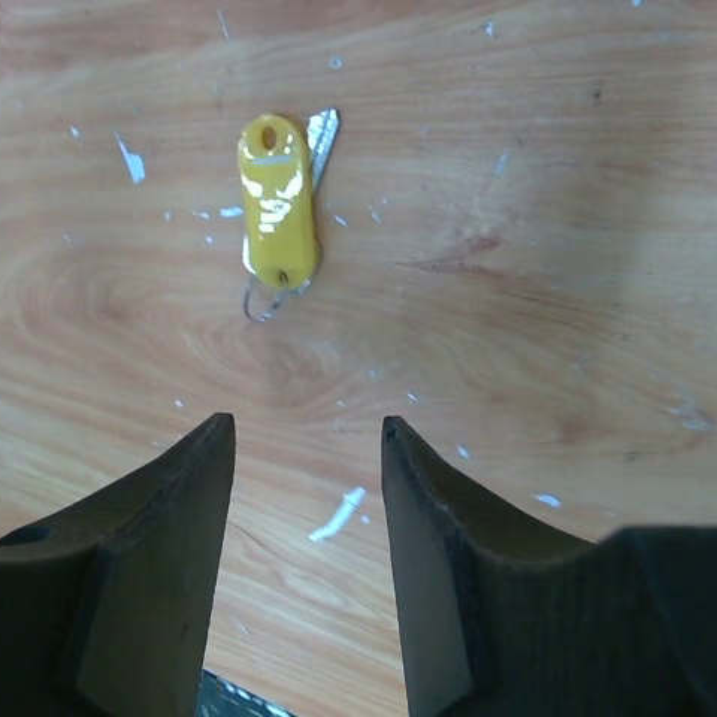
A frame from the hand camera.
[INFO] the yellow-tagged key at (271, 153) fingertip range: 7.8 centimetres.
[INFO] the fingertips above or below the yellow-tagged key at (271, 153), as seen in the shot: Below.
